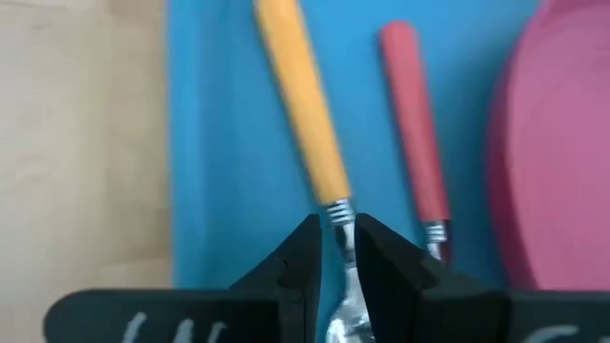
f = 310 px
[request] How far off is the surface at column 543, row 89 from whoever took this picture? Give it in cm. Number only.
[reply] 15.7
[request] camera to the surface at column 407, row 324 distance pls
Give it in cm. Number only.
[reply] 6.2
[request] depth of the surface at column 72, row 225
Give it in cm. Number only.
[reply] 10.4
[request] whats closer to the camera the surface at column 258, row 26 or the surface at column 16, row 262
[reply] surface at column 16, row 262
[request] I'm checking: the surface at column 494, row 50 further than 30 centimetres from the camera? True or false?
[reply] False.
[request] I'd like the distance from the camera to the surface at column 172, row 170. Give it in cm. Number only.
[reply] 10.8
